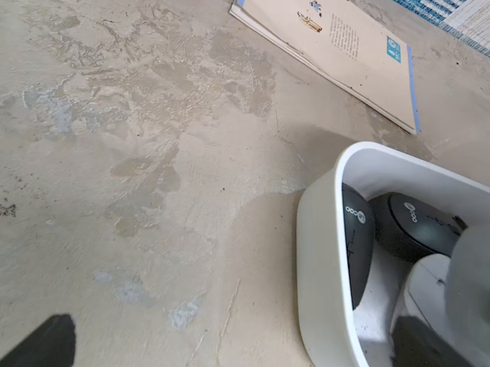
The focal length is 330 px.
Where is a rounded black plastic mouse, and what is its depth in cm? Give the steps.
Pixel: (416, 231)
Opposite edges: (398, 257), (423, 202)
Size in pixels = √((423 - 398)² + (257 - 202)²) = 60 px
Actual size ≈ 5.3 cm
Distance = focal length × actual size / size in pixels = 330 × 5.3 / 60 = 29.1 cm
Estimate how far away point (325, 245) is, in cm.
21.7
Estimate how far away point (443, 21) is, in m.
0.615
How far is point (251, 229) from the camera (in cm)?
25.4
